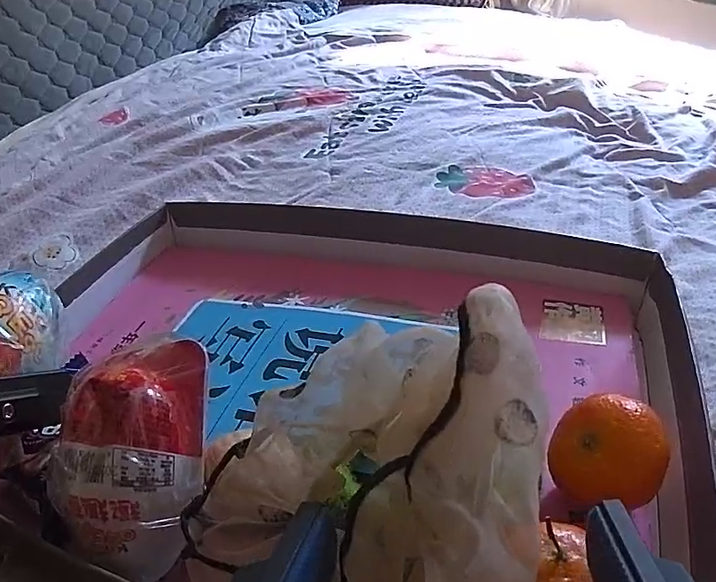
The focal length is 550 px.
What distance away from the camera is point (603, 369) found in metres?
0.218

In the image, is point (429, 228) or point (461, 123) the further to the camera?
point (461, 123)

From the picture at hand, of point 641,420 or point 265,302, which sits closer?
point 641,420

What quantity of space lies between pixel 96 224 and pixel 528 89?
1.583 feet

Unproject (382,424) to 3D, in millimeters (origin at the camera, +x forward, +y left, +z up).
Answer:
(118, -5, -29)

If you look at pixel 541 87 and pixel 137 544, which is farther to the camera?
pixel 541 87

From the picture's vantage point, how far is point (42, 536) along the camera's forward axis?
15.4cm

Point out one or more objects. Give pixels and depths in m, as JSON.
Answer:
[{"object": "pale plastic bag", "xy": [436, 462], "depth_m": 0.100}, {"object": "red wrapped egg", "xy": [135, 453], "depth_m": 0.138}]

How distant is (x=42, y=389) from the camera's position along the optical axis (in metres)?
0.162

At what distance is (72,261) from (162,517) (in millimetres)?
255

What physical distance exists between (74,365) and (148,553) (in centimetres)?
11.1

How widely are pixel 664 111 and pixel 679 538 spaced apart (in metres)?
0.582

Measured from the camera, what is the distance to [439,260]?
0.963 ft

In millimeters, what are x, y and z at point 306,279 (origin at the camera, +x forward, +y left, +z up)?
(300, 29, 7)

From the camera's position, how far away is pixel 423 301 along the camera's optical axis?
10.76 inches

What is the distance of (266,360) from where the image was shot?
24.2cm

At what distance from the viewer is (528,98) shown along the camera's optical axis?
584 mm

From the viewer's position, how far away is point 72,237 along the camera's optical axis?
35.4cm
